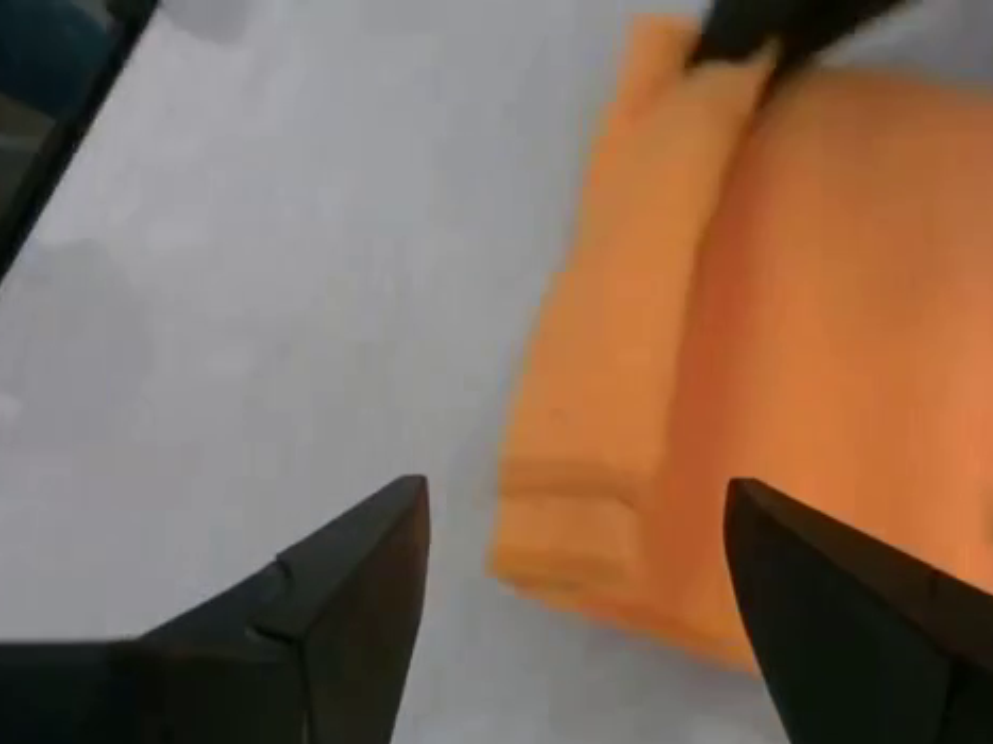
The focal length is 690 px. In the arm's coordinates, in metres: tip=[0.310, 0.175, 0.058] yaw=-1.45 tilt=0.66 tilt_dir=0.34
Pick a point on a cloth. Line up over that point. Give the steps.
Cloth: pixel (566, 575)
Where the gripper would land: (598, 522)
Offset right in the picture ≈ -0.006 m
Offset up in the picture ≈ -0.010 m
Picture right, in the arm's axes = (cos(yaw), sin(yaw)) = (cos(-1.45), sin(-1.45)) = (0.121, -0.993)
Picture up, in the arm's axes = (-sin(yaw), cos(yaw)) = (0.993, 0.121)
Move = offset right * picture right + offset up * picture up = -0.006 * (0.121, -0.993) + (-0.010) * (0.993, 0.121) = (-0.011, 0.005) m
Goal = tip + move = (0.310, 0.175) + (-0.011, 0.005) = (0.299, 0.180) m
Distance to move = sqrt((-0.011)^2 + 0.005^2) = 0.012 m
Lined up before moving (within 0.02 m)? 0.012 < 0.02, so yes
